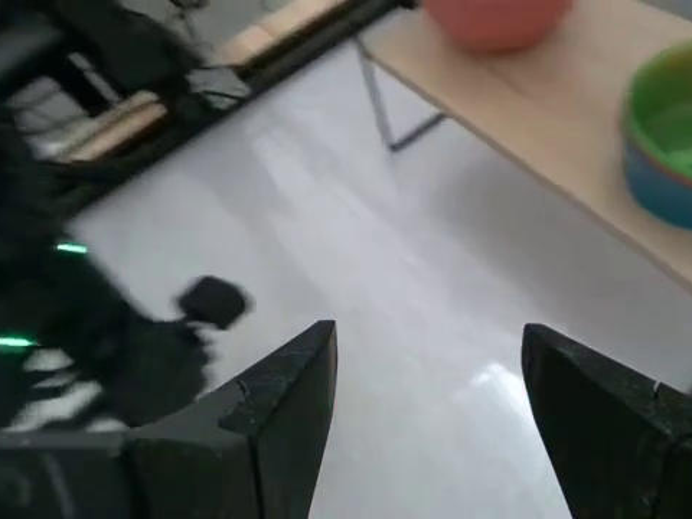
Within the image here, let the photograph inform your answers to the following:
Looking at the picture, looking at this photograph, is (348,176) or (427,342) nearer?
(427,342)

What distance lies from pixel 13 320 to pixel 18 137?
10.0 centimetres

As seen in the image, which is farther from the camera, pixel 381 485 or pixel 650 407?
pixel 381 485

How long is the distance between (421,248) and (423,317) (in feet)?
0.271

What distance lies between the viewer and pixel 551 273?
0.455 meters

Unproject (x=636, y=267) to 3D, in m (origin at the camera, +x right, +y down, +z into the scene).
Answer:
(0.287, 0.008, 0.433)

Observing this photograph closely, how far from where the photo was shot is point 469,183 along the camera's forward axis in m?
0.538

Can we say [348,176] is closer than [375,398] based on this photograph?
No

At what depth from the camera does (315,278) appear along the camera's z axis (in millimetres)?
529

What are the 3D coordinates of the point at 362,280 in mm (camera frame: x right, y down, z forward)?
(19, 23, 510)

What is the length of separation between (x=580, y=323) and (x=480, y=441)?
0.146 meters

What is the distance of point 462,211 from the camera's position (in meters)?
0.522

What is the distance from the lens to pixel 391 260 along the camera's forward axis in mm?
513

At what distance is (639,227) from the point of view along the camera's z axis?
291 millimetres

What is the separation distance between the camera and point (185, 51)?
64.2 centimetres

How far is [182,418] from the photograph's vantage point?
0.065 metres

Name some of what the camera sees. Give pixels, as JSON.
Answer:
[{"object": "red bowl", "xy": [499, 19]}]

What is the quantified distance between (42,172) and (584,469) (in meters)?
0.302
